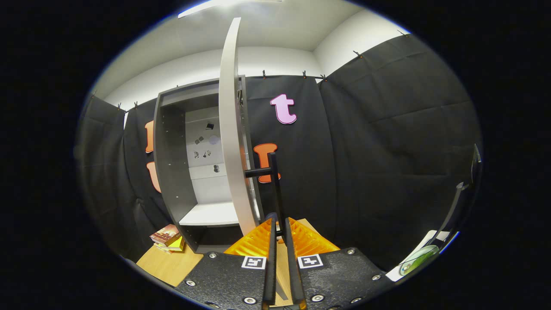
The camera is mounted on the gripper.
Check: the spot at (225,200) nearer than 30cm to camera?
Nope
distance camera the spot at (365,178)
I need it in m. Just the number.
0.877
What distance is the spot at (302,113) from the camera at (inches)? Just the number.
41.0
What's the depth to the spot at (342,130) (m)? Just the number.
1.034
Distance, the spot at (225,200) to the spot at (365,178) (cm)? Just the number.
95.0
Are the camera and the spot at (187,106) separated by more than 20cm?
Yep
